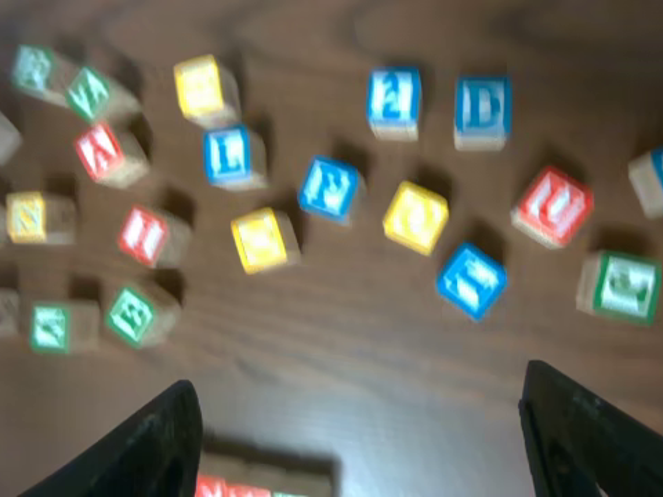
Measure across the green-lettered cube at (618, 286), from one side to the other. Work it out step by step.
Physical span ≈ 3.3 cm
Edge pixels: (613, 316), (625, 255)
Apparent span = sqrt((625 - 613)^2 + (316 - 255)^2) = 62 px
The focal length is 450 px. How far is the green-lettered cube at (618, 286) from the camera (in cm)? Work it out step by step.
Depth = focal length * physical span / apparent span = 450 * 3.3 / 62 = 24.0 cm
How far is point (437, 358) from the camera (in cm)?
28.3
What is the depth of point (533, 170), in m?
0.275
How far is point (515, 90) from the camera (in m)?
0.279
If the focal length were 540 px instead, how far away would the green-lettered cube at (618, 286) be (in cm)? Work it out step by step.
Depth = focal length * physical span / apparent span = 540 * 3.3 / 62 = 28.7 cm
